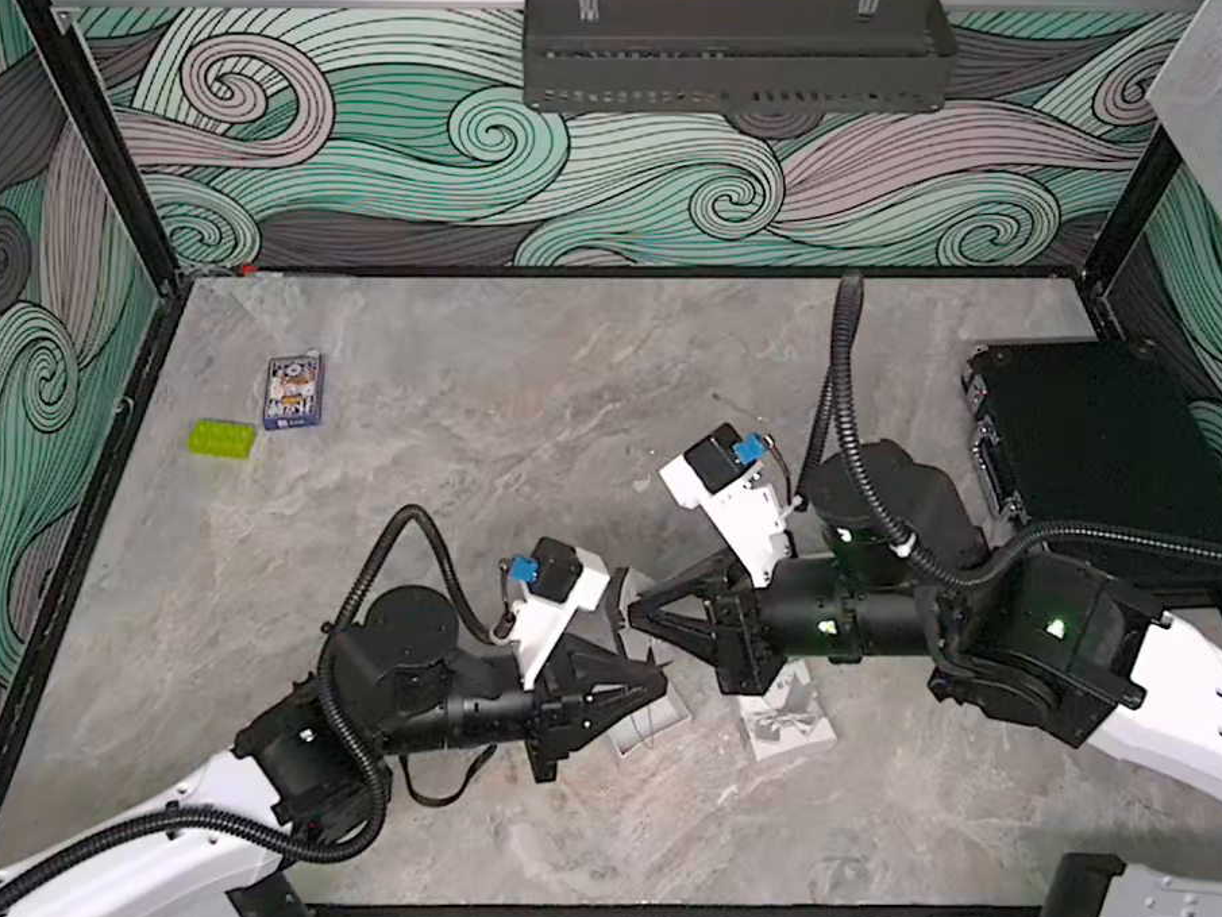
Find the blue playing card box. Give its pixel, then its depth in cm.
(293, 381), 110.5 cm
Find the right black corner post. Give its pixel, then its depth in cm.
(1126, 215), 118.8 cm
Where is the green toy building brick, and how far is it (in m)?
(205, 439), 1.054 m
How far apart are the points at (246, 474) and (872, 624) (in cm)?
72.7
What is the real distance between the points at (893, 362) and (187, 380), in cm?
81.8
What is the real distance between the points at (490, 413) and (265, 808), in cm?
58.5
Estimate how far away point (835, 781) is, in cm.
84.5
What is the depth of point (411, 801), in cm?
64.8
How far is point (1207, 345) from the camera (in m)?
1.077
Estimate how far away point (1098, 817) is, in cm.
82.4
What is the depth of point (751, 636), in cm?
56.0
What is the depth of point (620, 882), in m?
0.794
